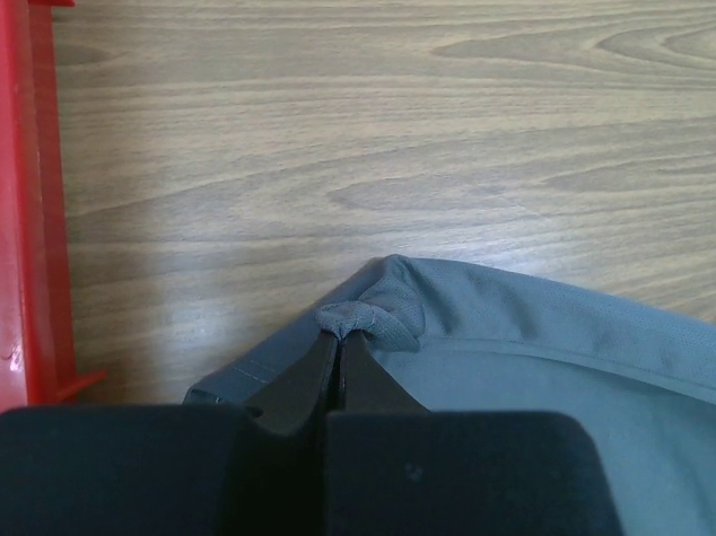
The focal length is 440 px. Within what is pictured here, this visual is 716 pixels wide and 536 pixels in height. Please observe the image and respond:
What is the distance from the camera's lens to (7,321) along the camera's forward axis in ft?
0.337

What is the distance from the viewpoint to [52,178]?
16.5 centimetres

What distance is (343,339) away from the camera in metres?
0.124

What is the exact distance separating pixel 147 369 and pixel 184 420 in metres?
0.167

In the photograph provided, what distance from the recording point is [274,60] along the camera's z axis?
20.1 centimetres

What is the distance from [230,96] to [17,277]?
0.402 feet

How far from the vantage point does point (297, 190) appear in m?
0.199

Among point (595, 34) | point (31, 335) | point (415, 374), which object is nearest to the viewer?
point (31, 335)

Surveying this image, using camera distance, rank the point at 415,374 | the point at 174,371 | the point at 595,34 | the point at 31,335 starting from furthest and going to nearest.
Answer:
the point at 595,34 > the point at 415,374 > the point at 174,371 > the point at 31,335

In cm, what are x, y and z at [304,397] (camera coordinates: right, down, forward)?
(-1.0, 2.4, 8.2)

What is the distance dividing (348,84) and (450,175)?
65 millimetres

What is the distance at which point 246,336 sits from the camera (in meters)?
0.189

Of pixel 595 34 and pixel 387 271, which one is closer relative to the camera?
pixel 387 271

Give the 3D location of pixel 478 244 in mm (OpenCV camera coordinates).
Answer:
(59, -12, 217)

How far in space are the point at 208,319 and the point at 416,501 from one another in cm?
17.1

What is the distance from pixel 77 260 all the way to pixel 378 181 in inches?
5.19

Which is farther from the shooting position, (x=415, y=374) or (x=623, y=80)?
(x=623, y=80)

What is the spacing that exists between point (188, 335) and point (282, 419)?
0.420 feet

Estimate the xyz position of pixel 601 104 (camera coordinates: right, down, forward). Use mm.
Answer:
(134, -90, 241)

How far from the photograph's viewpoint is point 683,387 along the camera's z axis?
232 millimetres

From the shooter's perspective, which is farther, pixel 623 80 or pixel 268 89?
pixel 623 80

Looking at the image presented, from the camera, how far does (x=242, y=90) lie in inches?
7.75

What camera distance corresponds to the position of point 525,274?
0.215m
